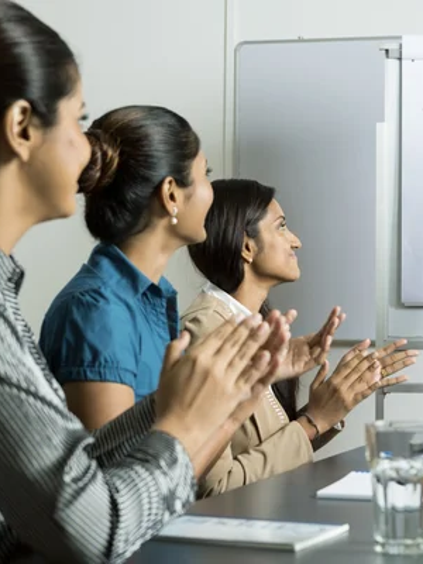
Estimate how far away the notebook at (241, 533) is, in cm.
122.8
